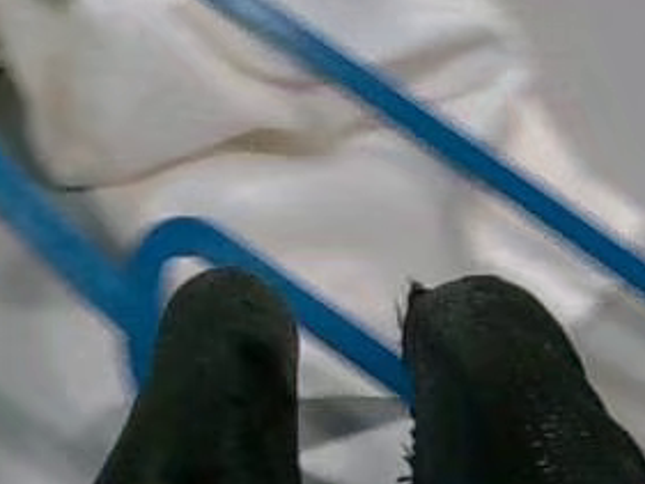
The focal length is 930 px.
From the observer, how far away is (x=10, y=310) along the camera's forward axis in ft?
0.611

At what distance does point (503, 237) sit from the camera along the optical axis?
0.682 ft

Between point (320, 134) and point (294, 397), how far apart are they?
0.397 feet

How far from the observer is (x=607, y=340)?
0.694 ft

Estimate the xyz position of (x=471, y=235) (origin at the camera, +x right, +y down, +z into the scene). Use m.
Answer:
(0.033, -0.001, 0.204)

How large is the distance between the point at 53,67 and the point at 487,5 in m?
0.097

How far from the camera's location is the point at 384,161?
20.0 centimetres

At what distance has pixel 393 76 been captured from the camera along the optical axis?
0.645 ft

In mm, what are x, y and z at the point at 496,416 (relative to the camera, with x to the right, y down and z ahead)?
(13, 13, 71)

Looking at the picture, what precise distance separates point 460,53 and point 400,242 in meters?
0.043

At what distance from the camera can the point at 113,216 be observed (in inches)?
7.89

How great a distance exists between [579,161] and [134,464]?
0.201 metres

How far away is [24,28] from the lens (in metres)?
0.192

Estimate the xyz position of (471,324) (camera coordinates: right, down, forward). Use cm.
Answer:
(1.3, 0.7, 8.3)

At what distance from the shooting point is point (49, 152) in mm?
201

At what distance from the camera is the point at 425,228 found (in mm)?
201
